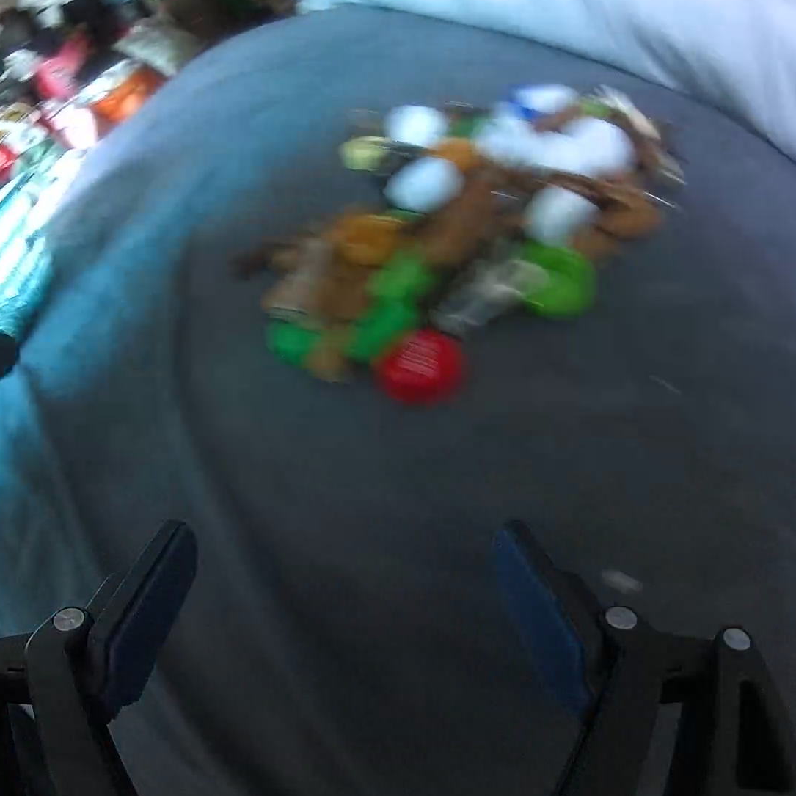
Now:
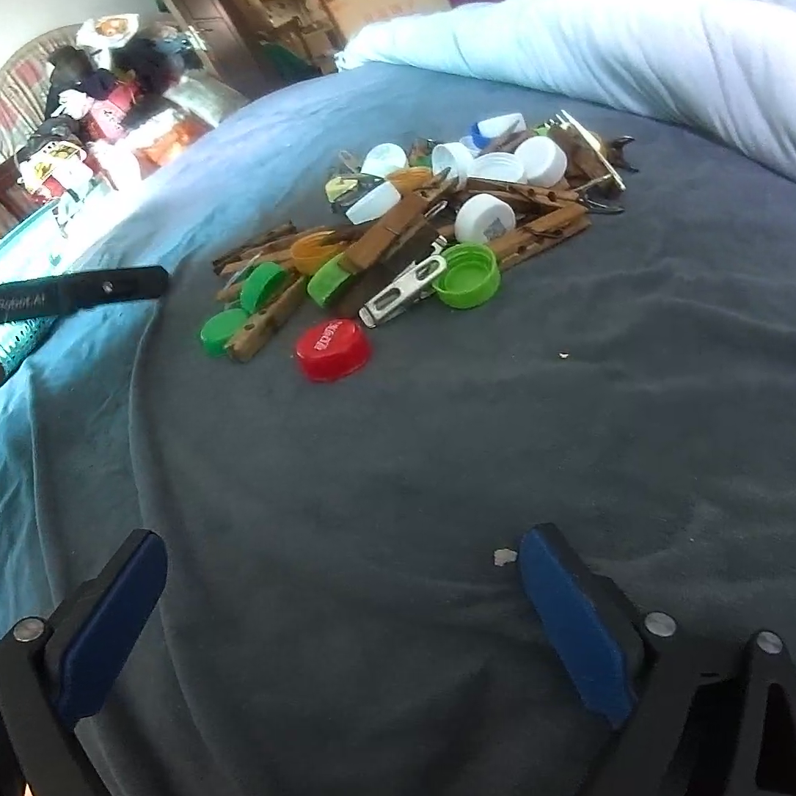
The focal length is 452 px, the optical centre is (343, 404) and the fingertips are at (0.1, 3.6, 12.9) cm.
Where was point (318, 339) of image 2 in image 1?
[412, 357]
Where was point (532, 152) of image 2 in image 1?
[598, 140]
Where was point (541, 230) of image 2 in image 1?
[614, 231]
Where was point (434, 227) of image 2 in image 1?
[499, 217]
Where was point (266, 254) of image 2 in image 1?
[312, 239]
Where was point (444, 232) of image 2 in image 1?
[508, 225]
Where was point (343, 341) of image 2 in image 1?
[442, 361]
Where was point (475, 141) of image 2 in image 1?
[520, 112]
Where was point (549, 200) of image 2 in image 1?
[621, 197]
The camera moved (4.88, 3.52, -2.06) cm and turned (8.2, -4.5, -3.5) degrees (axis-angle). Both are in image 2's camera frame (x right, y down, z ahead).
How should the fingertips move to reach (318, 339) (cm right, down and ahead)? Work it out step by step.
In image 1: (412, 357)
Lens distortion: small
Corrected for the turn = (412, 357) rotated by (-8.2, 4.5, 3.5) degrees = (449, 427)
Shift in x = 449 - 318 = 131 px
Pixels from centre = 449 - 343 = 106 px
Depth = (focal length * move right - pixels from centre * move ahead) / shift = (452 * 4.88 - 106 * (-2.06)) / 131 = (2205.76 - (-218.36)) / 131 = 2424.12 / 131 = 18.5 cm
Right of the camera = (x - centre x) * depth / focal length = (318 - 343) * 18.5 / 452 = -1.0 cm
Down from the camera = (y - centre y) * depth / focal length = (339 - 404) * 18.5 / 452 = -2.7 cm
From the fingertips = (right, down, depth) - fingertips = (-1.0, -2.7, 18.5) - (0.1, 3.6, 12.9) = (-1.1, -6.3, 5.6) cm
If I closed now, would that point be between the fingertips? no
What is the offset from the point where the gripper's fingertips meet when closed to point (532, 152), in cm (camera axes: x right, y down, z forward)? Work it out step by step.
In image 1: (598, 140)
Lens distortion: too large to triangulate
Estimated depth ~ 20.4 cm
Right of the camera ~ 10.4 cm
Down from the camera ~ -13.8 cm
From the fingertips = (right, down, depth) - fingertips = (10.4, -13.8, 20.4) - (0.1, 3.6, 12.9) = (10.3, -17.4, 7.5) cm
If I closed now, would that point be between the fingertips? no
